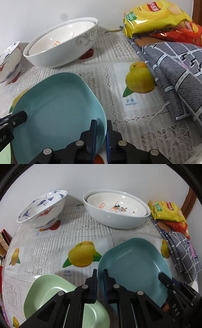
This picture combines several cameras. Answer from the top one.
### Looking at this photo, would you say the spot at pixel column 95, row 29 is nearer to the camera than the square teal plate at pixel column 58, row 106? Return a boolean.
False

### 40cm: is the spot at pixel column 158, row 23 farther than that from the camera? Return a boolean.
False

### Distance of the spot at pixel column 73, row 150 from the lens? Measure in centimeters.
6.0cm.

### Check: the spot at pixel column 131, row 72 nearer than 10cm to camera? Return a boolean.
False

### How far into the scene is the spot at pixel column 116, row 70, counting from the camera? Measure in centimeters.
18.7cm.

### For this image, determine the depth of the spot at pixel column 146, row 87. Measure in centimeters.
15.6cm.

